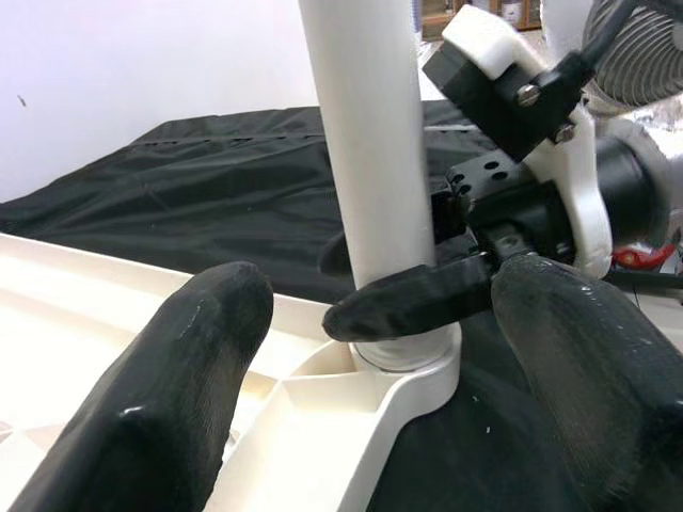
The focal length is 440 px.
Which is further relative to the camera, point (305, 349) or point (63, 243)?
point (63, 243)

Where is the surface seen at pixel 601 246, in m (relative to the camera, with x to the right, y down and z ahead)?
(0.101, -0.003, 0.169)

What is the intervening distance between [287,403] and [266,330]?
12.5cm

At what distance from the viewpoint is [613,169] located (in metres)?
0.175

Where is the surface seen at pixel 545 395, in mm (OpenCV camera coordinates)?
(37, 26, 79)

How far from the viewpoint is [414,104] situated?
6.03 inches

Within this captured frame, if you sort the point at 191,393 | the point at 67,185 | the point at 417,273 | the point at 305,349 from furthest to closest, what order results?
1. the point at 67,185
2. the point at 305,349
3. the point at 417,273
4. the point at 191,393

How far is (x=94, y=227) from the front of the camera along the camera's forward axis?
457 mm

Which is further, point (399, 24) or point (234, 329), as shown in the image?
point (399, 24)

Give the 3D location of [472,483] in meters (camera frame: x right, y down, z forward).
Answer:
(0.054, 0.098, 0.182)

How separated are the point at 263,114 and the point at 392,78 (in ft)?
1.943

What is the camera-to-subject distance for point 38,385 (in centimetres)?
27.2

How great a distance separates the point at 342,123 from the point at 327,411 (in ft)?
0.455

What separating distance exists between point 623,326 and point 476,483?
14.7 centimetres

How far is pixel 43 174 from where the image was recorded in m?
0.583

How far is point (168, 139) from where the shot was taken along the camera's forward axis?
679 mm

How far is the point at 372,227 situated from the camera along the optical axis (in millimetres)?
171

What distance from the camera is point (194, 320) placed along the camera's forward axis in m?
0.070

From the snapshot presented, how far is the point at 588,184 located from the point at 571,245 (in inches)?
1.02

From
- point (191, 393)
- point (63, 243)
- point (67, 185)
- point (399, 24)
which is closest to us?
point (191, 393)

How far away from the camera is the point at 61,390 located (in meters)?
0.265

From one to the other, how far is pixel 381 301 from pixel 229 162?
0.381 meters

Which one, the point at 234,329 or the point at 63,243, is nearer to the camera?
the point at 234,329
